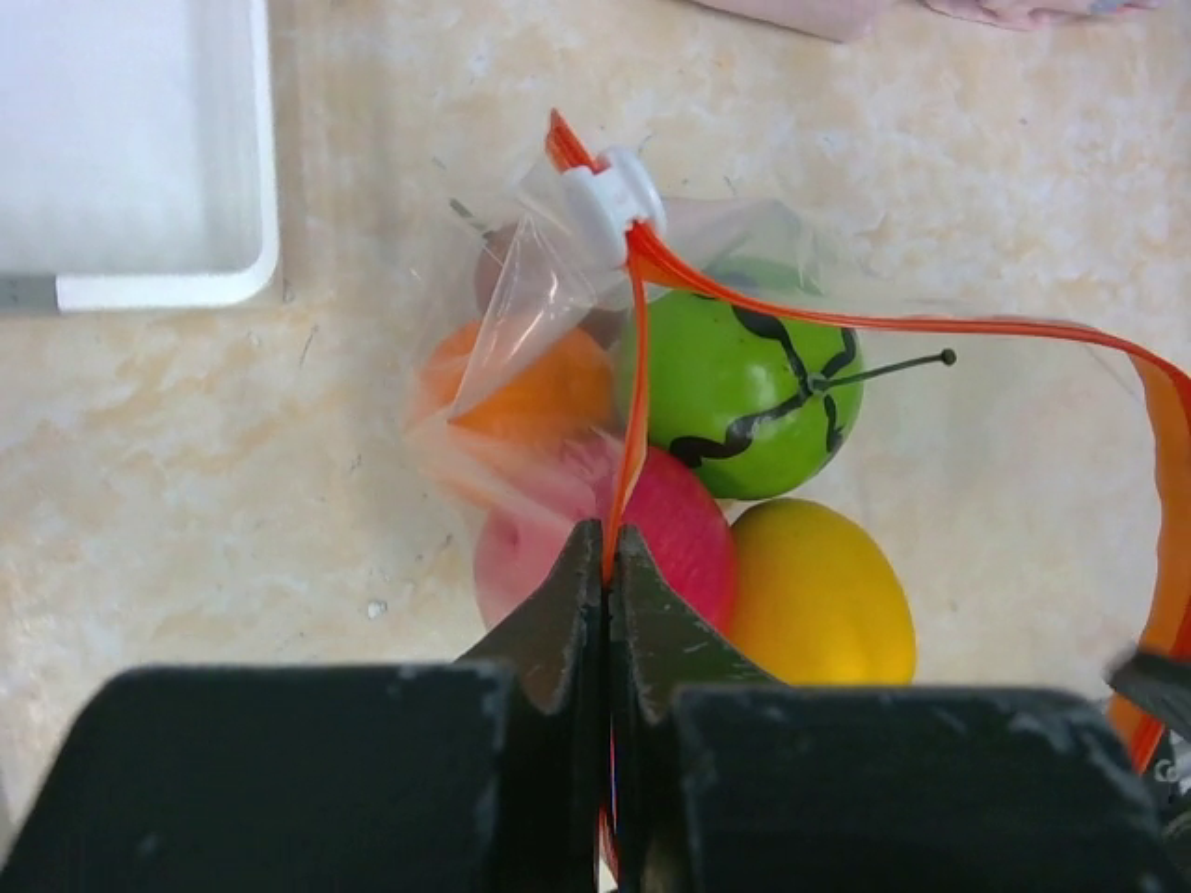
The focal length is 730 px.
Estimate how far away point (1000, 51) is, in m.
0.431
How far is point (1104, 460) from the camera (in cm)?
44.8
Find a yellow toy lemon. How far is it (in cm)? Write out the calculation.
Location: (821, 613)
Edges: (737, 591), (903, 591)
Span in pixels = 903 - 737 = 166 px
True span ~ 5.3 cm
Depth = focal length * true span / span in pixels = 730 * 5.3 / 166 = 23.3 cm
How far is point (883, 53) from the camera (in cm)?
40.7
